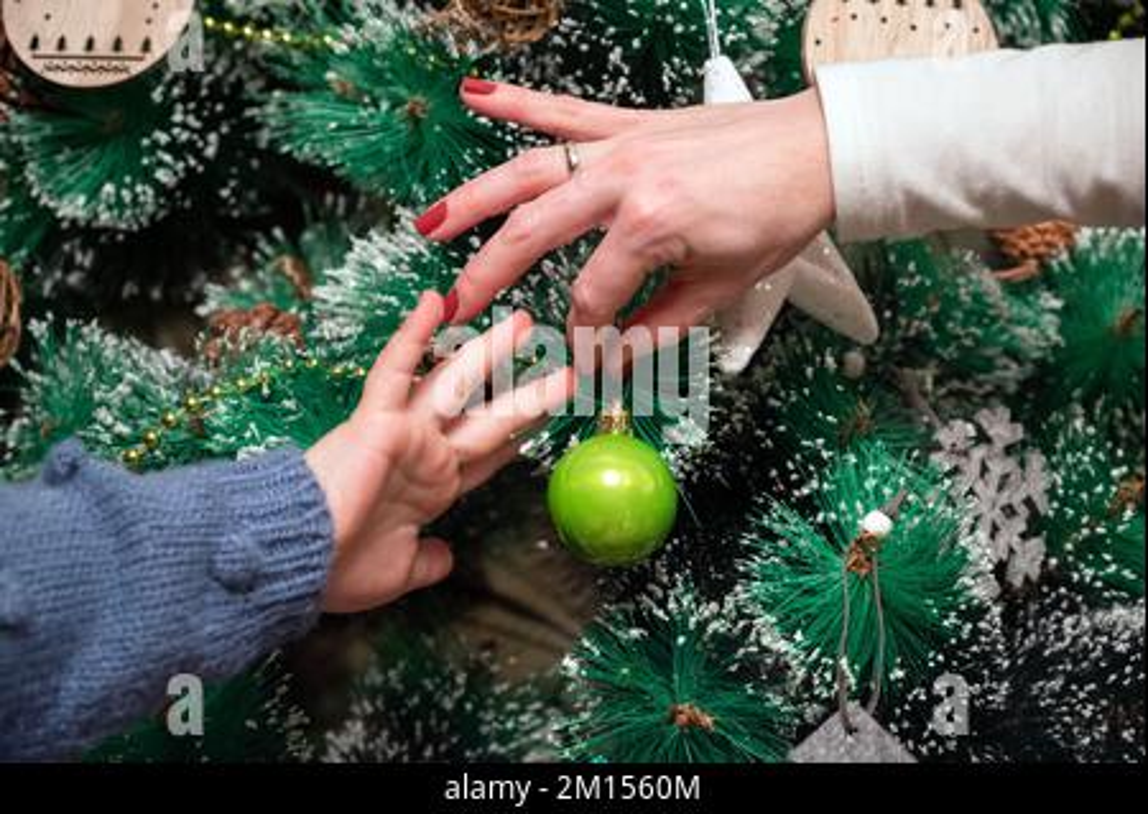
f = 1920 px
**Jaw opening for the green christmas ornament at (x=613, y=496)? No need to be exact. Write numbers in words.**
Five centimetres.

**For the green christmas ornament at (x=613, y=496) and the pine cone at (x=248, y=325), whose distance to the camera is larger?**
The pine cone.

